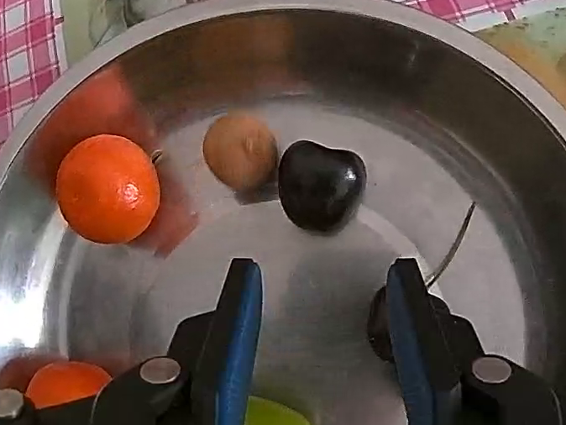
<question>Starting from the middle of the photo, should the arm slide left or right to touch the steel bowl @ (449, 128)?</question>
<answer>right</answer>
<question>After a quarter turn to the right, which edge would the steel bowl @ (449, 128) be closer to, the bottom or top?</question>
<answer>bottom</answer>
